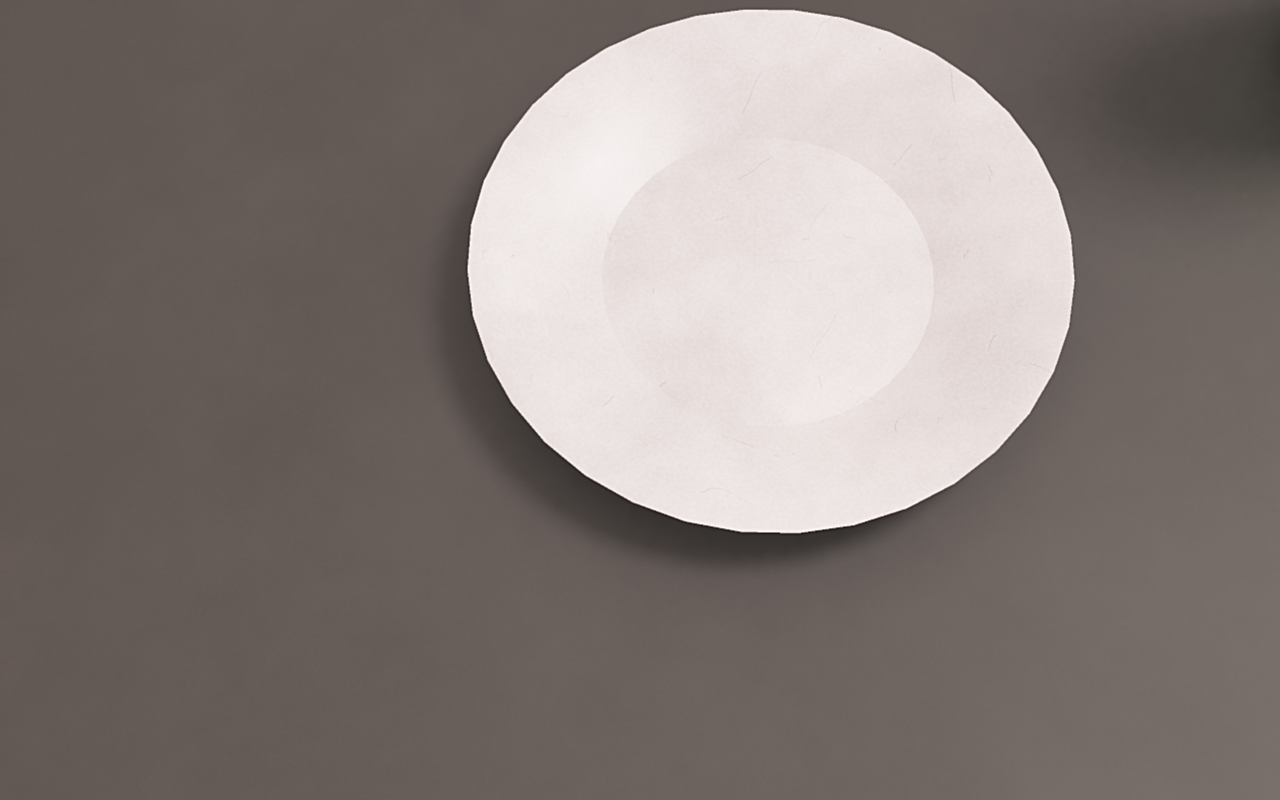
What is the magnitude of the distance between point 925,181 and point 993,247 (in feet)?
0.094

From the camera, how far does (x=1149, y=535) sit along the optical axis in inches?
18.30

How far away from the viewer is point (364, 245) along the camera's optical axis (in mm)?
507

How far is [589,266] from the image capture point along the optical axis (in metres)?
0.496

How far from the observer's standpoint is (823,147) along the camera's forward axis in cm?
51.4

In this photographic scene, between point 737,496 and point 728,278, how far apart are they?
0.070 meters

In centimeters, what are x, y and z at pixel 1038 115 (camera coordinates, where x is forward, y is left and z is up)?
(52.2, -11.4, 8.2)

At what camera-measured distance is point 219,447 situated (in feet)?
1.576

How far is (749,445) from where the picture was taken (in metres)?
0.469

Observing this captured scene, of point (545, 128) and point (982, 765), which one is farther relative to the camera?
point (545, 128)

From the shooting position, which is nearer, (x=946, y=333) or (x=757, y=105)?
(x=946, y=333)

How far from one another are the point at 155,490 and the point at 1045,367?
23.3 centimetres

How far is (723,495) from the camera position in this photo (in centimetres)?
45.6

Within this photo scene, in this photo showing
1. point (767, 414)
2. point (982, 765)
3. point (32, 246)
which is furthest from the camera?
point (32, 246)

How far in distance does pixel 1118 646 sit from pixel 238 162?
27.5cm

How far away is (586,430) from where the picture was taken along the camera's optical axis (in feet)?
1.525

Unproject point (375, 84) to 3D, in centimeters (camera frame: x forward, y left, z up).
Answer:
(53.1, 7.7, 9.2)
